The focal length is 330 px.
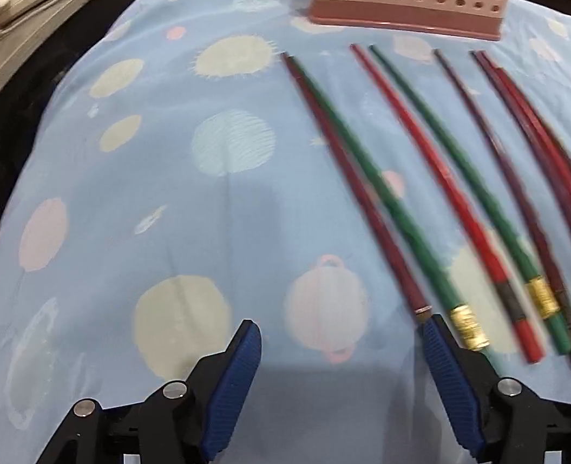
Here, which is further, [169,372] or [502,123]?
[502,123]

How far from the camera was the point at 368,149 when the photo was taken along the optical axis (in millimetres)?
168

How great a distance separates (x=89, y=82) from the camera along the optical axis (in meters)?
0.24

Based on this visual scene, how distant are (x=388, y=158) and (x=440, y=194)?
0.03 metres

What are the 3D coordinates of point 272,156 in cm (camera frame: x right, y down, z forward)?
(-0.7, -3.9, 17.2)

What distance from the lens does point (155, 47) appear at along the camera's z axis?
25.2cm

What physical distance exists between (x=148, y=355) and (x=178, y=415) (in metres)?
0.06

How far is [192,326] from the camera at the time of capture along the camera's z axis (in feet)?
0.43

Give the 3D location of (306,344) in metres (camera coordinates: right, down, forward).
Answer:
(0.007, 0.043, 0.124)

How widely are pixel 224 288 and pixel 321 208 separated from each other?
0.06m

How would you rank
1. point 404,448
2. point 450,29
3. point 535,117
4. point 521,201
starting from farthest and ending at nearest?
point 450,29, point 535,117, point 521,201, point 404,448

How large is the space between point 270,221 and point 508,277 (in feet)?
0.37

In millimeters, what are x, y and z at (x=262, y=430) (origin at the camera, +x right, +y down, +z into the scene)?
(-11, 74, 109)

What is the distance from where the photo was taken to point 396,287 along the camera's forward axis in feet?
0.43

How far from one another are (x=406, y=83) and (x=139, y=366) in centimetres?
22.1

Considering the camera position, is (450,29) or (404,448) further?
(450,29)

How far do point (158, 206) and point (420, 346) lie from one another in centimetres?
13.9

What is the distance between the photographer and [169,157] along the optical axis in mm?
179

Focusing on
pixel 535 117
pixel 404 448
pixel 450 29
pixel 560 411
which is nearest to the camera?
pixel 560 411

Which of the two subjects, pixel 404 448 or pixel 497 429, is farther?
pixel 404 448

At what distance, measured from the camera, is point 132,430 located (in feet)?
0.22

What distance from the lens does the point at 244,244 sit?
0.15 metres

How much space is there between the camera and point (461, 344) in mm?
115
